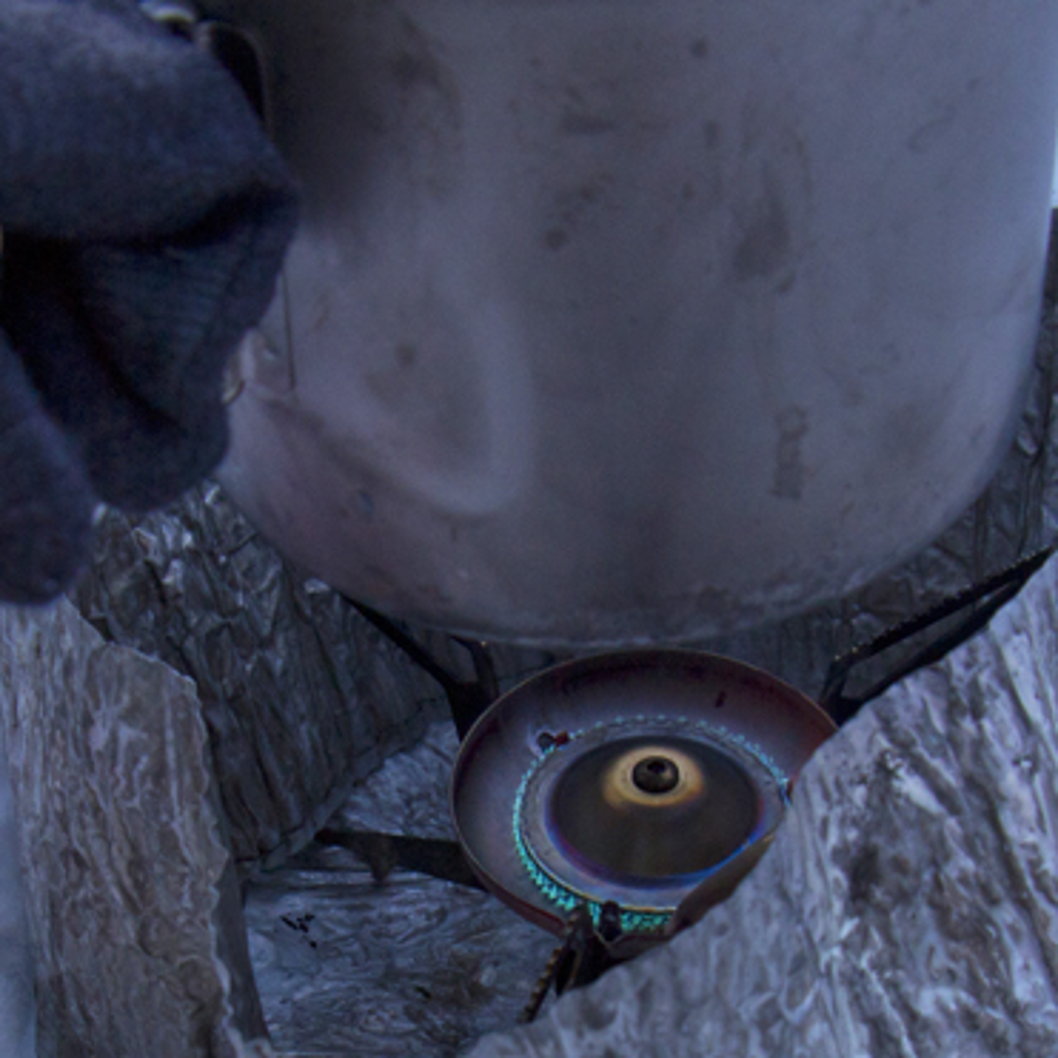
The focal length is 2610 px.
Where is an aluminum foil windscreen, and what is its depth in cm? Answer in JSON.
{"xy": [814, 1002], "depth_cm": 40.4}
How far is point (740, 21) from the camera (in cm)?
34.8
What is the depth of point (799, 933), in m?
0.397
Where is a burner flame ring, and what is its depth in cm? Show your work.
Pixel: (628, 785)
Endpoints: (466, 845), (822, 714)
Span in pixels = √((822 − 466)² + (845 − 714)²) = 379 px
Actual span ≈ 7.5 cm
Depth = focal length × actual span ÷ span in pixels = 2610 × 7.5 ÷ 379 = 51.6 cm
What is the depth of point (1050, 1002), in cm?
41.6
